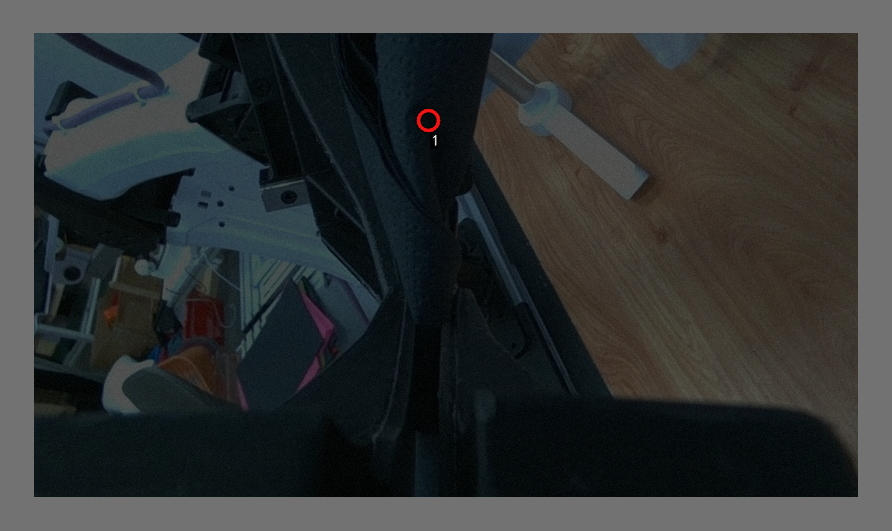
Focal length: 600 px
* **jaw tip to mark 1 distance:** 5.7 cm.
